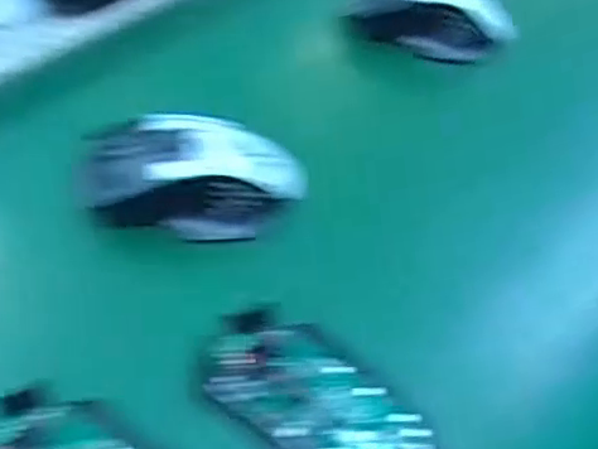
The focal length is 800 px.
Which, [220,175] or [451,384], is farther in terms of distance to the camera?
[451,384]

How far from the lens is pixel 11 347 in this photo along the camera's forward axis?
0.464m

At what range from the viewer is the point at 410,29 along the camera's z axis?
548mm

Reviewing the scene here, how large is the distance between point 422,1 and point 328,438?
12.42 inches

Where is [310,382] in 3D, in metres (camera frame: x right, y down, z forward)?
(0.005, 0.071, 0.353)

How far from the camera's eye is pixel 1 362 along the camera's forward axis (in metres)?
0.457

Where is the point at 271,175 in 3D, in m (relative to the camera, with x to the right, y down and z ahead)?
(-0.015, -0.026, 0.434)

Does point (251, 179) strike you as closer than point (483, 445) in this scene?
Yes

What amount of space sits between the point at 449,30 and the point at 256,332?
0.926 ft

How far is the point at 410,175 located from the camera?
0.689 m

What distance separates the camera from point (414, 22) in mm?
543

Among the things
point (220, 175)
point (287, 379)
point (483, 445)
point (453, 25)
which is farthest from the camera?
point (483, 445)

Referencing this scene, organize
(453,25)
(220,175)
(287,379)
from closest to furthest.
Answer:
(287,379), (220,175), (453,25)

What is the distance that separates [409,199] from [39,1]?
0.335 meters

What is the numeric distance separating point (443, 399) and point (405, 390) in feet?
0.105

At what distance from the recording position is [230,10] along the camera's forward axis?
0.555m

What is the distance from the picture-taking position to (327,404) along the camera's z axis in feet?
1.143

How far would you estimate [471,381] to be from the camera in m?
0.678

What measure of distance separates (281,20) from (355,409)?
31.4 cm

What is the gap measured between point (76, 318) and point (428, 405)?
315mm

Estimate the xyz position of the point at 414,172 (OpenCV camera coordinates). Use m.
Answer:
(0.099, -0.045, 0.692)

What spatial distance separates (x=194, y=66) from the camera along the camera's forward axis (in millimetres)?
555

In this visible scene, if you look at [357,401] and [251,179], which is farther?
[251,179]
